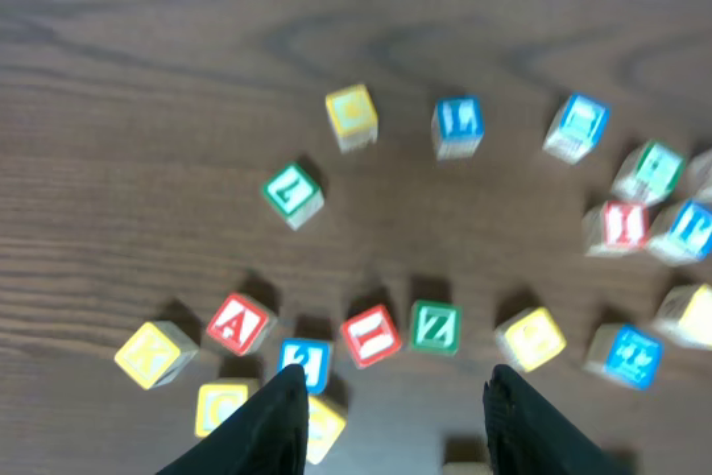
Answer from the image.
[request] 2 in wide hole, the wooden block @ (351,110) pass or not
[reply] yes
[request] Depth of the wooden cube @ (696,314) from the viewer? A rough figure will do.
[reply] 11 in
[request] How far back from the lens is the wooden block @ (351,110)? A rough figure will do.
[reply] 12 in
